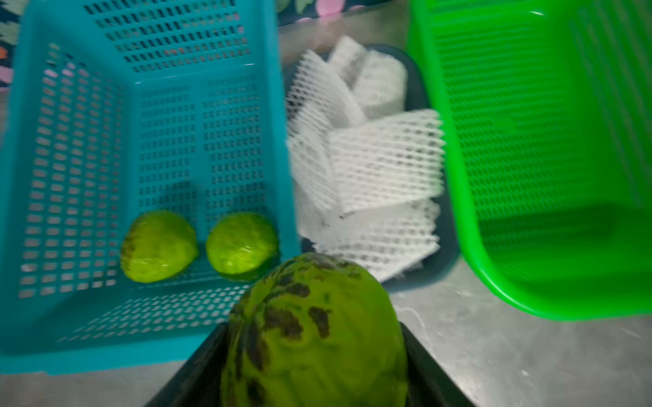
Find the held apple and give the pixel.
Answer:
(318,300)

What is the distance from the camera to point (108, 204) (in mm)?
282

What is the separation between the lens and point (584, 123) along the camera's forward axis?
28.5 cm

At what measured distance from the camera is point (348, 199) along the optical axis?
218 millimetres

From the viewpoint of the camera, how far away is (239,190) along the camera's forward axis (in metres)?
0.293

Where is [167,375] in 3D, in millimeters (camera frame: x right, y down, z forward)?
(-171, 186, 265)

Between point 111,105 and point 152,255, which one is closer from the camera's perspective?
point 152,255

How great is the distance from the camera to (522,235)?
0.871 ft

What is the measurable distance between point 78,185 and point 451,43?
497 millimetres

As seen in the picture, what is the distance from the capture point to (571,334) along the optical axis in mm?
249

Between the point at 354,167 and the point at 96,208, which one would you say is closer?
the point at 354,167

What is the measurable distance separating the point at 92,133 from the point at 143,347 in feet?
0.831

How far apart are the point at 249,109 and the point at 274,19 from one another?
11.8cm

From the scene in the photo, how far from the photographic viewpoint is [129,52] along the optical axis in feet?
0.970

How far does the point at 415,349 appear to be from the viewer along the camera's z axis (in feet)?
0.236

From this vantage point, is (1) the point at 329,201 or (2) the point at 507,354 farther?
(2) the point at 507,354

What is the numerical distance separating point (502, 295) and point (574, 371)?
181 mm

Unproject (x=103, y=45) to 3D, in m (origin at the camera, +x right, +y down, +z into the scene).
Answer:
(-0.263, -0.187, 0.284)
